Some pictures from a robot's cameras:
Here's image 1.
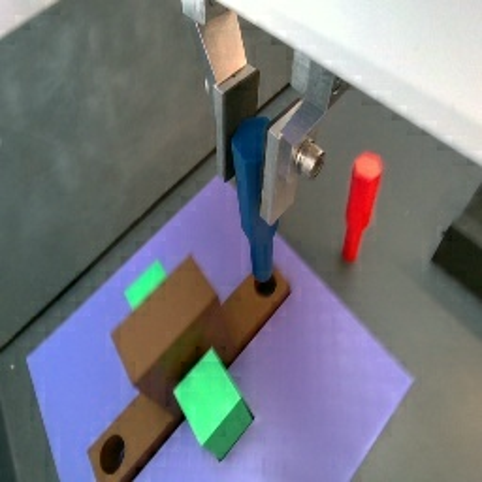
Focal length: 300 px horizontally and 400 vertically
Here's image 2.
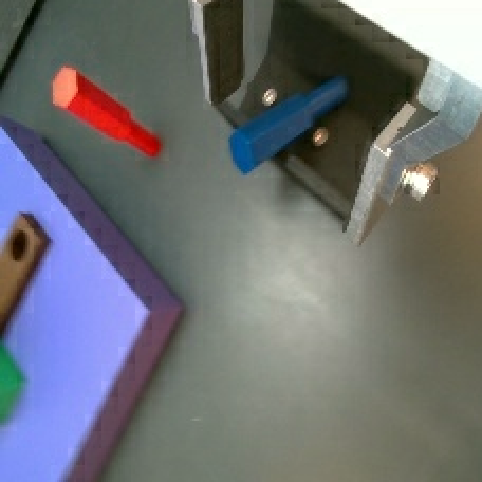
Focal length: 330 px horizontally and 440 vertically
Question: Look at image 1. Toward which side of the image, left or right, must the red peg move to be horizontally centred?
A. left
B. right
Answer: A

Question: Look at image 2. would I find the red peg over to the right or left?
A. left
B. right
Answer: A

